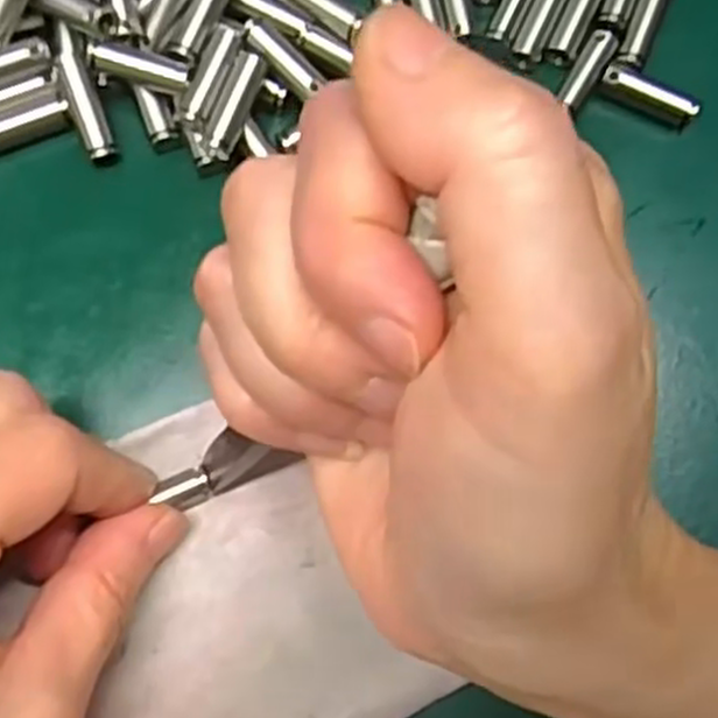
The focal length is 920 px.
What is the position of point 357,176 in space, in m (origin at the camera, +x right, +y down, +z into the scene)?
(0.000, -0.024, 0.123)

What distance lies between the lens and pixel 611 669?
0.133 m

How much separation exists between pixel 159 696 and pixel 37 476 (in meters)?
0.064

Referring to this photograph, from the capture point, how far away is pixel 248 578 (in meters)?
0.207

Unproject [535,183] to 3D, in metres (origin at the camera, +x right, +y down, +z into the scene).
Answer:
(0.021, -0.021, 0.110)

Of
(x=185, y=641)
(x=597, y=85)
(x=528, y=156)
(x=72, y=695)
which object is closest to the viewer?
(x=528, y=156)

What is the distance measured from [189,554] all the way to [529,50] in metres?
0.148

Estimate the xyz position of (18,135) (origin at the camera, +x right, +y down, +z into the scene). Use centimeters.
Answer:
(-8.4, -5.5, 22.7)

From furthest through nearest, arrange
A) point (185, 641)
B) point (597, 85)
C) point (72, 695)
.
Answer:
point (597, 85)
point (185, 641)
point (72, 695)

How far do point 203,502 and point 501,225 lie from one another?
124 mm

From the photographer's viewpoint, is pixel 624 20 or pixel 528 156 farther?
pixel 624 20

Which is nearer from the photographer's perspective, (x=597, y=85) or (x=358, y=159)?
(x=358, y=159)

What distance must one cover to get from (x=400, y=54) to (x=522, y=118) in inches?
0.72

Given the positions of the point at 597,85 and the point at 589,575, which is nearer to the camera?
the point at 589,575

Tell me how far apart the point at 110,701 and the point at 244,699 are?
2.9 centimetres

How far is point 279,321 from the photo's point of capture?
0.136m

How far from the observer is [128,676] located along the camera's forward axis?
0.199m

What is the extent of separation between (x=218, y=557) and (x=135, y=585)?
0.022 metres

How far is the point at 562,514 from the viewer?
0.387 ft

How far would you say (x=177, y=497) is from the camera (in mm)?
206

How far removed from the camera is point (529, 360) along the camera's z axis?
110 mm

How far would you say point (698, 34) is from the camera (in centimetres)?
24.0

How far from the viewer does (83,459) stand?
174mm
